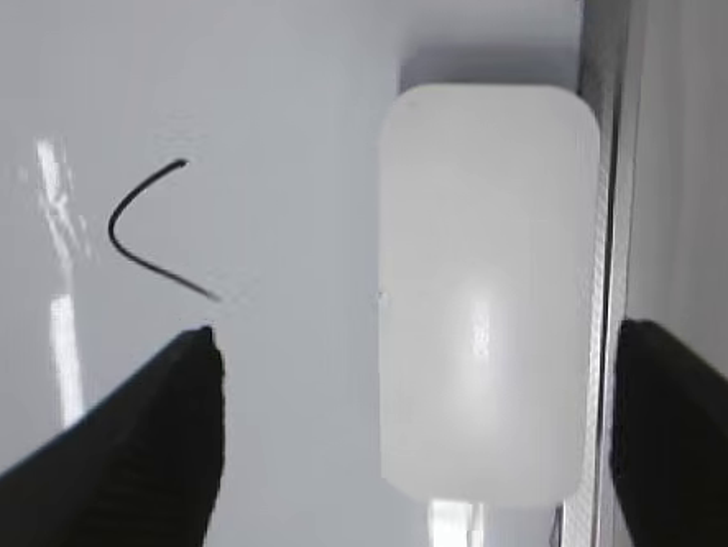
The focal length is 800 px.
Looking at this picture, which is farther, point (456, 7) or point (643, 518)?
point (456, 7)

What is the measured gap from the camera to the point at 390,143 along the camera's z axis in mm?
258

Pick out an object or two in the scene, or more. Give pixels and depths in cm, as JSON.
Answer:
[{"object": "eraser", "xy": [487, 293], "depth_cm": 26.6}]

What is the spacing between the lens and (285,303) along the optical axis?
28.4 cm

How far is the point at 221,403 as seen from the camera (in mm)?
119

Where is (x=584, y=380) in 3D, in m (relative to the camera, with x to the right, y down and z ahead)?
(0.072, 0.035, 0.264)

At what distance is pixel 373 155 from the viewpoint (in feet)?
0.857

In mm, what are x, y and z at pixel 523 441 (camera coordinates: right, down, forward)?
(54, 57, 277)

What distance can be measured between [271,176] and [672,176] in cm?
13.1

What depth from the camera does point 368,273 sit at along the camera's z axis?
0.274 metres

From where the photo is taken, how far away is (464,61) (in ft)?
0.807

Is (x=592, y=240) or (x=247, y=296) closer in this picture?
(x=592, y=240)

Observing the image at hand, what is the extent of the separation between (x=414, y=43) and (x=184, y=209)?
0.098m

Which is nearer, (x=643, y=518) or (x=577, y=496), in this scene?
(x=643, y=518)

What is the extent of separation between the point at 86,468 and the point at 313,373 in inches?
8.16

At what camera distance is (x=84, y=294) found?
30.1 centimetres

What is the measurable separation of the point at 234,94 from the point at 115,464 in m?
0.198

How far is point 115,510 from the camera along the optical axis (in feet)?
0.268
